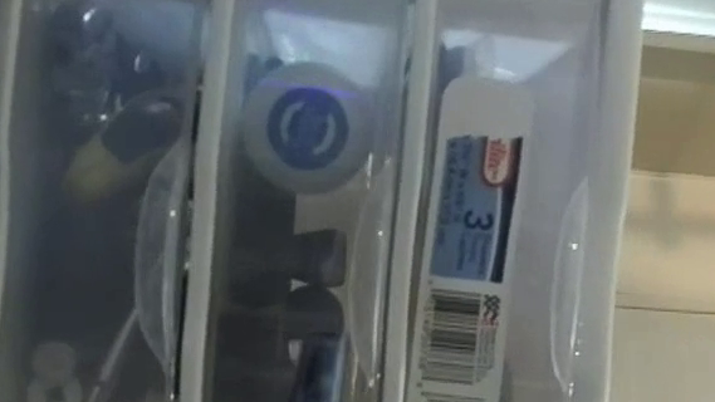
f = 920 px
1. between point x=685, y=62 and point x=255, y=211 which is further from camera
Point x=685, y=62 lies farther out.
2. The drawer at x=94, y=231 is less than 20 inches from camera, true?
Yes.
3. Please report the distance between the lens and point x=416, y=42.
That's 9.9 inches.
4. Distance from point x=685, y=62 to the drawer at x=94, y=231?
That's roughly 58.3 inches.
5. Give me the depth of point x=535, y=72.
Looks like 10.0 inches.
6. Estimate the camera's range to point x=600, y=215.
It's 9.8 inches away.
